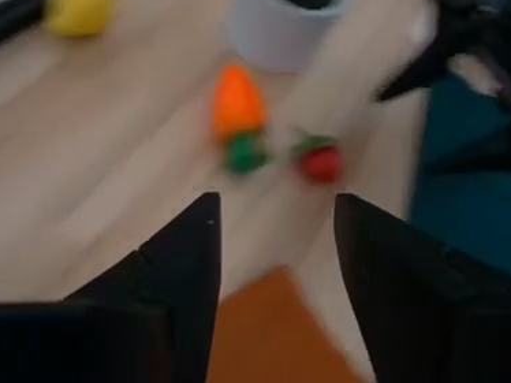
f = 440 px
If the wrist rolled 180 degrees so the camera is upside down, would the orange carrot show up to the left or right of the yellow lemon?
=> Left
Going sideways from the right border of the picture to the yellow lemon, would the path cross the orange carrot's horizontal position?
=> Yes
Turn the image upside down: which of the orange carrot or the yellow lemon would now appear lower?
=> The yellow lemon
